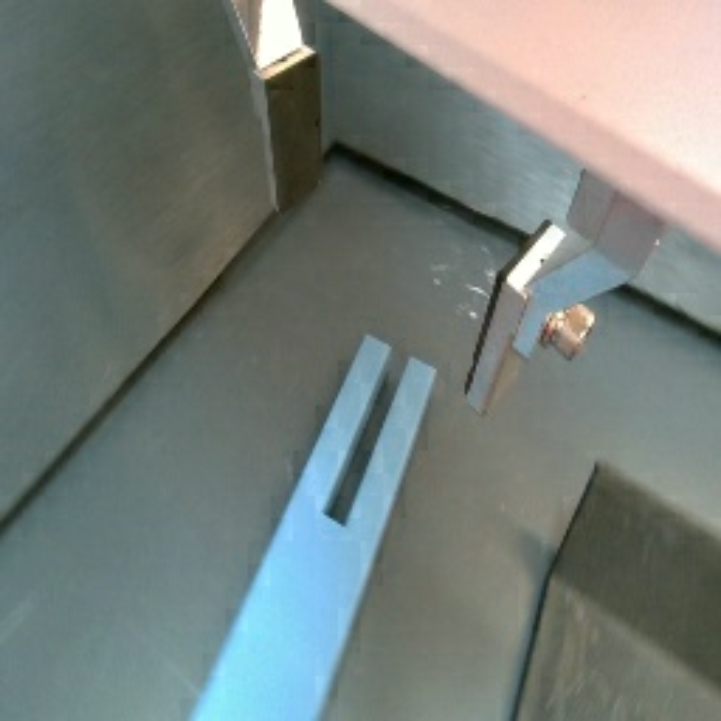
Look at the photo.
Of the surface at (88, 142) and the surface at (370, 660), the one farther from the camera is the surface at (88, 142).
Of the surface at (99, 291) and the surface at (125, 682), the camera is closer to the surface at (125, 682).
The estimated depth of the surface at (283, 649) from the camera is 16.0 centimeters.
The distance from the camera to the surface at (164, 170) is 23.7 centimeters.
